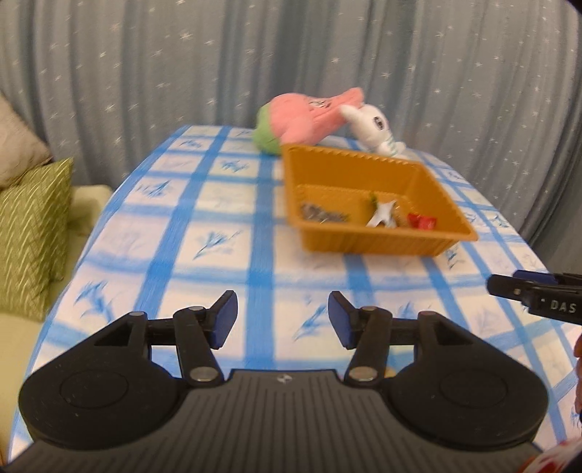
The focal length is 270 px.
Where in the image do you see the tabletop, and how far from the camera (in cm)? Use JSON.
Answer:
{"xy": [226, 233], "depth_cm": 34.5}

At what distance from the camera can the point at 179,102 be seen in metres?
0.688

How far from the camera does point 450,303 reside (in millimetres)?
287

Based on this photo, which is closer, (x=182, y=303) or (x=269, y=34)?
(x=182, y=303)

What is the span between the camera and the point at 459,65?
0.629 metres

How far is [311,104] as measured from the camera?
526 millimetres

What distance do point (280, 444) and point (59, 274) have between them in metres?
0.859

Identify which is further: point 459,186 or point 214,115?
point 214,115

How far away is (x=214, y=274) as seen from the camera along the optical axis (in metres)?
0.288

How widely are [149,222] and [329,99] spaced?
430 millimetres

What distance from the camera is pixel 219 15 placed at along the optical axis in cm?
53.5

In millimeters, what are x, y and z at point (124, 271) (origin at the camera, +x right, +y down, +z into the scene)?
(-180, 47, 266)

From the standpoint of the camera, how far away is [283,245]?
34.1cm

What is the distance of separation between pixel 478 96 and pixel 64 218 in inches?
54.97

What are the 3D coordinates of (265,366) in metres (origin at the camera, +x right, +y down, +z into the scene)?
(-0.016, 0.117, 0.213)

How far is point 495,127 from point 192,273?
1.185 m

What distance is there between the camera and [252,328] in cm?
24.2

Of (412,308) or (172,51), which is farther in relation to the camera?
(172,51)
